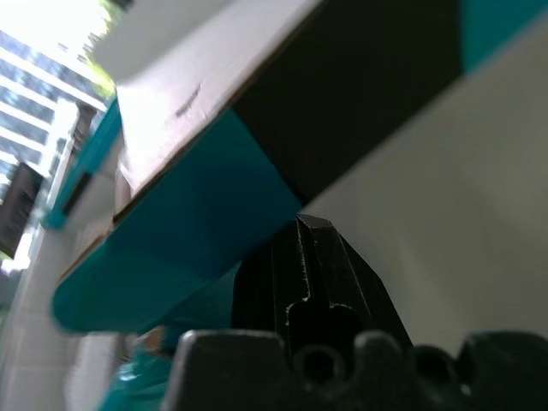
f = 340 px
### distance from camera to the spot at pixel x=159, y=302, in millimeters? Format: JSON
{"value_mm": 76}

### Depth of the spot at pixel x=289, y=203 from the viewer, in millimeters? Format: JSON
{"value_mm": 66}

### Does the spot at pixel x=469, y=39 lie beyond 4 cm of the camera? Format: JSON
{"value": true}

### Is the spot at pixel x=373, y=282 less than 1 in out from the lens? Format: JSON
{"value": false}

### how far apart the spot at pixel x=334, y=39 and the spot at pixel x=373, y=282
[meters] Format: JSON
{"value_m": 0.048}

